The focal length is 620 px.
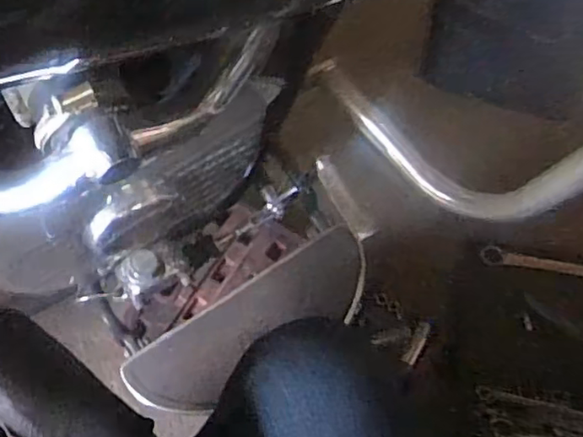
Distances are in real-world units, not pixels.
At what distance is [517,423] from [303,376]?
19.48 inches

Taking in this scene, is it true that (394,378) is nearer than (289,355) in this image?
No

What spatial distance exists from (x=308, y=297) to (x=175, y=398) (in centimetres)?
18.7

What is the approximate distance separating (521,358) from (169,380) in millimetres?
503

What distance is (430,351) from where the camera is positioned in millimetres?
849

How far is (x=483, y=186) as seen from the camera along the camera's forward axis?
878 mm

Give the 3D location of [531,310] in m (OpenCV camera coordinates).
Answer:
(0.332, 0.132, 0.901)

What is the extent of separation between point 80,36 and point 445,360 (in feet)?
2.238

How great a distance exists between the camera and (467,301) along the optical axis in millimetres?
924

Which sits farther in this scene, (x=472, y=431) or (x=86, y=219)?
(x=472, y=431)

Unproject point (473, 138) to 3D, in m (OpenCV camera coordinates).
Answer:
(0.236, -0.102, 0.858)

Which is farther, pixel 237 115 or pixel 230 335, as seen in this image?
pixel 230 335

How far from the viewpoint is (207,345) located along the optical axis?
67.0 cm

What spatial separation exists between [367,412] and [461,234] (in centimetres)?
54.3

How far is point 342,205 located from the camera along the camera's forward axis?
0.632m

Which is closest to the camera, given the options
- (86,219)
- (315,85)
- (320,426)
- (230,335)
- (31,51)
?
(31,51)

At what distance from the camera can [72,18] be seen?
11.33 inches

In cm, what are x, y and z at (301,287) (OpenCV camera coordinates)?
(0.9, 7.6, 67.6)

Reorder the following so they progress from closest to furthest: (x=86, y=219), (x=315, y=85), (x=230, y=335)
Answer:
(x=86, y=219), (x=230, y=335), (x=315, y=85)

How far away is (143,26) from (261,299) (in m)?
0.419

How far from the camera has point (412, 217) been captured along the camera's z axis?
3.151ft

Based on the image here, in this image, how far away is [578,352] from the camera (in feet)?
2.853

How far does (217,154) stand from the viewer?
1.748ft
